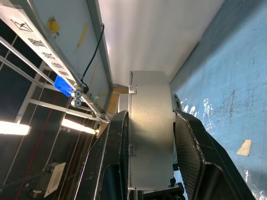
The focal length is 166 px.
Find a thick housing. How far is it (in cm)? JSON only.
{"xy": [150, 121], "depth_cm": 9.1}
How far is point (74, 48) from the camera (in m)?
0.523
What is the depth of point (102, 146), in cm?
6.6
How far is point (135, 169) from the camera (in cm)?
9.6
